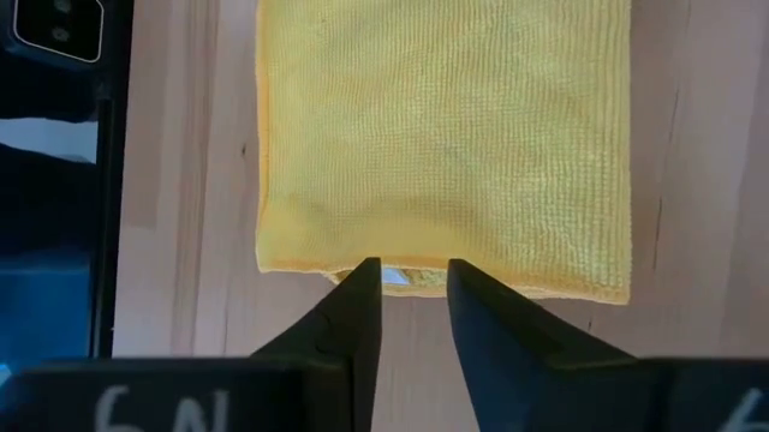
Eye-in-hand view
Measured sideways from the fingers, the position of the yellow cloth at (x=445, y=103) is 1.3 cm to the right.
The yellow cloth at (x=445, y=103) appears at a camera distance of 14.3 cm.
Going by the hand-eye camera, the hand must shift toward the yellow cloth at (x=445, y=103) up.
